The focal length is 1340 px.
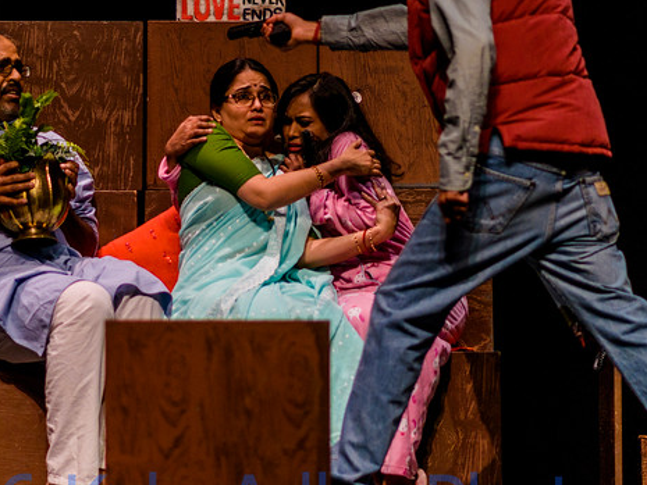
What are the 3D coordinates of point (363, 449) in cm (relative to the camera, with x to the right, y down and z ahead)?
(9, 46, 296)

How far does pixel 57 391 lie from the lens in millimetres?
3345

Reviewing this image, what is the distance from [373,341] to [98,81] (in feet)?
5.19

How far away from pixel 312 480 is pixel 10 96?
169cm

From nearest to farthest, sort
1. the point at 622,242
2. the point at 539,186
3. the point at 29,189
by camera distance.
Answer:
the point at 539,186 → the point at 29,189 → the point at 622,242

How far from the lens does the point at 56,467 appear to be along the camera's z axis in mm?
3312

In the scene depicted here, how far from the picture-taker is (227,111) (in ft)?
12.8

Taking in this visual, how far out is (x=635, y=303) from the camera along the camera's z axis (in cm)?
295

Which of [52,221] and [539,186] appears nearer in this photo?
[539,186]

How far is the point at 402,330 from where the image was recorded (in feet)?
9.75

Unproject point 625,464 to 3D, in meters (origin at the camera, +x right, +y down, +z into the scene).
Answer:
(1.02, 0.75, 4.55)

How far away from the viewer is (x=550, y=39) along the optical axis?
2968 millimetres

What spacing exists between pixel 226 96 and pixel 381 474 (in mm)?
1200

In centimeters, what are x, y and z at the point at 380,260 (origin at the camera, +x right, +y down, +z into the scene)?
(16, 5, 381)

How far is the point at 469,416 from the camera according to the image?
12.3ft

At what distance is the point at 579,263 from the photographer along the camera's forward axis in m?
2.95

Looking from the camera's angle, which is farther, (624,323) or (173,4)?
(173,4)

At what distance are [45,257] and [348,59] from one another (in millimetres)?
1175

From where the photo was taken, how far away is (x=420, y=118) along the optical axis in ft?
13.6

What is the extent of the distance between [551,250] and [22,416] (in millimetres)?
1456

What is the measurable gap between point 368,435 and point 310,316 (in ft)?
2.05

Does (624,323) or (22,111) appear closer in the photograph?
(624,323)

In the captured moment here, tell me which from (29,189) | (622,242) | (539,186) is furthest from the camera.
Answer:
(622,242)
